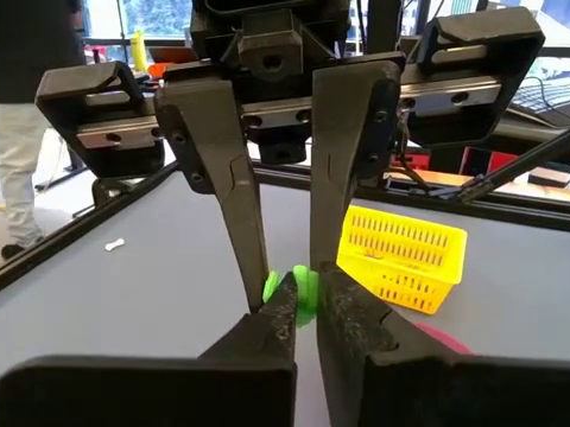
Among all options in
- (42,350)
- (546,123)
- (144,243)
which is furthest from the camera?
(546,123)

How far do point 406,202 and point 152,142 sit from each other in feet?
1.83

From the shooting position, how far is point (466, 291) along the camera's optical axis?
18.44 inches

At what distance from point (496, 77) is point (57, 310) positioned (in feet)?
1.47

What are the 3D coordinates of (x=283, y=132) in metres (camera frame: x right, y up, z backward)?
(-0.001, 0.034, -0.163)

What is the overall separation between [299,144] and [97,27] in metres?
4.12

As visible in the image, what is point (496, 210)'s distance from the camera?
62.0 centimetres

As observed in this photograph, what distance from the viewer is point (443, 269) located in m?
0.48

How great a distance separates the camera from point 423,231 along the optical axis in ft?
1.62

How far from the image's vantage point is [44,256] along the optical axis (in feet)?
1.58

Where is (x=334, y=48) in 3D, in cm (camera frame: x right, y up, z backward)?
(1.8, 6.3, -14.9)

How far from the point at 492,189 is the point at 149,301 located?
1.724 feet

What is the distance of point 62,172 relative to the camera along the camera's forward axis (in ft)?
9.62

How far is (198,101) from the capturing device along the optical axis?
13.8 centimetres

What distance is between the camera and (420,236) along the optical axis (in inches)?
19.54

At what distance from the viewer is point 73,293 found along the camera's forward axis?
430mm

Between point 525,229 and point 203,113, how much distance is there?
1.998 feet

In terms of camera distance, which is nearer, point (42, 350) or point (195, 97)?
point (195, 97)

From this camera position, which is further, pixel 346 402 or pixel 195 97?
pixel 195 97

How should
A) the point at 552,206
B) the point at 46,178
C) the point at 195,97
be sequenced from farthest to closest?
the point at 46,178
the point at 552,206
the point at 195,97

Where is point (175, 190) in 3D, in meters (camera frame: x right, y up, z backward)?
(-0.200, 0.042, -0.685)

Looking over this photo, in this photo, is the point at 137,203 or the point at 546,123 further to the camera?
the point at 546,123

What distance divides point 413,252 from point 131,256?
14.58 inches
